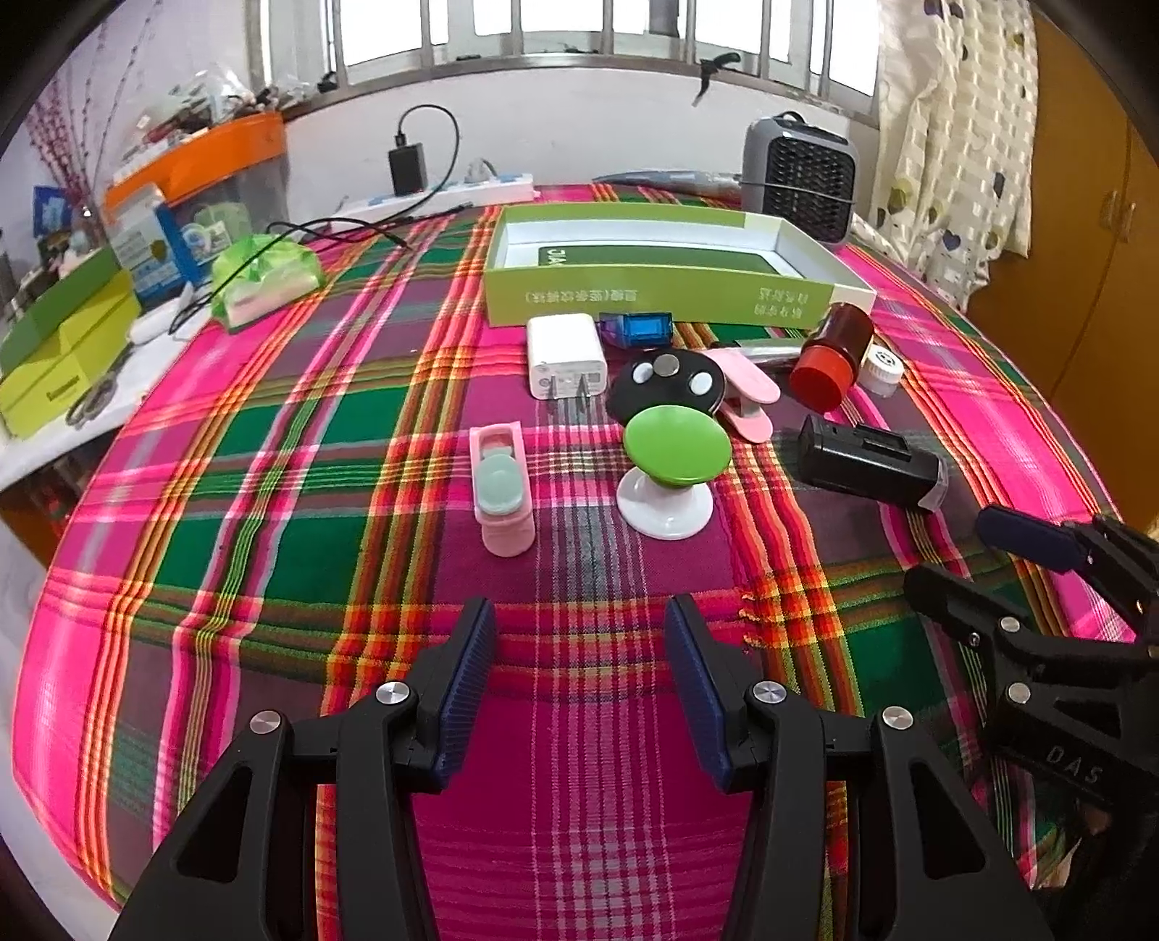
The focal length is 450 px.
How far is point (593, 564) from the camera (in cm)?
13.7
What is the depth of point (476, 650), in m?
0.10
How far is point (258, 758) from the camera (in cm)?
5.1
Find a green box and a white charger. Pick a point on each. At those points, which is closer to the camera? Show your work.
Green box: at (525, 279), depth ≈ 20.8 cm
White charger: at (565, 351), depth ≈ 17.9 cm
Depths: 17.9 < 20.8
Closer to the camera: white charger
